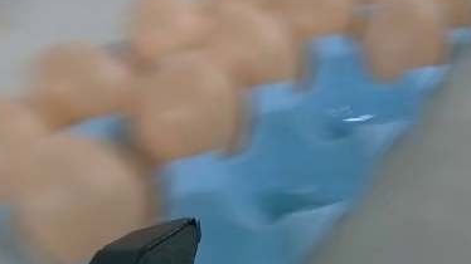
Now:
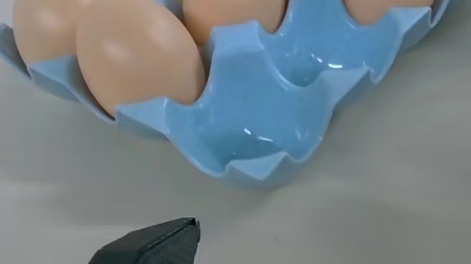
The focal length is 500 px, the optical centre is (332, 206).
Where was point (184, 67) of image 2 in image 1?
[134, 211]
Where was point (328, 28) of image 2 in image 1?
[292, 146]
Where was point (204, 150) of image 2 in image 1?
out of view
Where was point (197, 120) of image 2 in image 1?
out of view
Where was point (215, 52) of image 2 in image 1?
[169, 192]
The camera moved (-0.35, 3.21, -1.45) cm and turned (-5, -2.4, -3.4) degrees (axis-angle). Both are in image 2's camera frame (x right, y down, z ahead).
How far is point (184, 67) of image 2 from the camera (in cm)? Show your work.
Same point in image 1: (134, 211)
Lens distortion: small
With the camera's turn undone = (134, 211) rotated by (5, 2.4, 3.4) degrees = (158, 157)
Parallax in y = 157 - 67 = 90 px
Pixels from centre = 157 - 206 = -49 px
Depth = (focal length * move down - pixels from centre * move ahead) / parallax = (500 * 3.21 - (-49) * (-1.45)) / 90 = (1605 - 71.05) / 90 = 1533.95 / 90 = 17.0 cm
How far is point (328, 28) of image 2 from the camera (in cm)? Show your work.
Same point in image 1: (292, 146)
Lens distortion: small
With the camera's turn undone = (292, 146) rotated by (5, 2.4, 3.4) degrees = (318, 100)
Parallax in y = 100 - 28 = 72 px
Pixels from centre = 100 - 206 = -106 px
Depth = (focal length * move down - pixels from centre * move ahead) / parallax = (500 * 3.21 - (-106) * (-1.45)) / 72 = (1605 - 153.7) / 72 = 1451.3 / 72 = 20.2 cm
